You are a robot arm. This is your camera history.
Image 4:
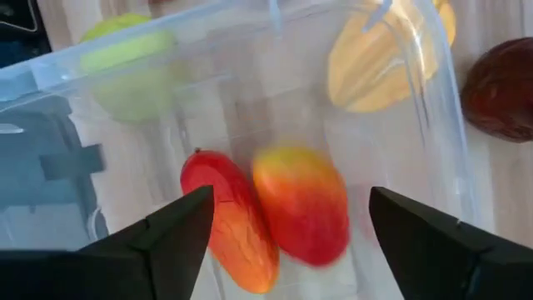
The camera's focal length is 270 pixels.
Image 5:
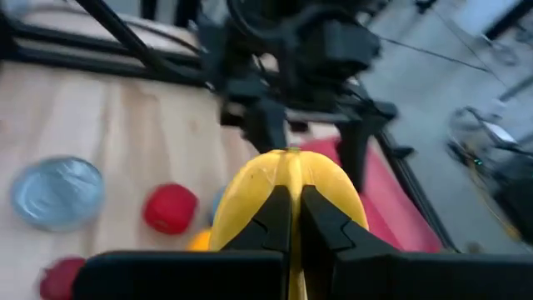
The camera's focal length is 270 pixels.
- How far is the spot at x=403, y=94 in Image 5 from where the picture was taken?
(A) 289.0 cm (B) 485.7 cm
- A
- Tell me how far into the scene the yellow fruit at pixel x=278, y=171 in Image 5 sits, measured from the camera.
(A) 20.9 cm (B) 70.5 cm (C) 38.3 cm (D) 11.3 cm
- D
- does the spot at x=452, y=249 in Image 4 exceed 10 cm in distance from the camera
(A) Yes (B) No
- B
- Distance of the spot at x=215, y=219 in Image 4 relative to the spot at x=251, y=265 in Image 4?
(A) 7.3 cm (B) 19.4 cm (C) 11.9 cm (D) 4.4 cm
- D
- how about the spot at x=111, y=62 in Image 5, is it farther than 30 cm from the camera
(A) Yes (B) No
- A
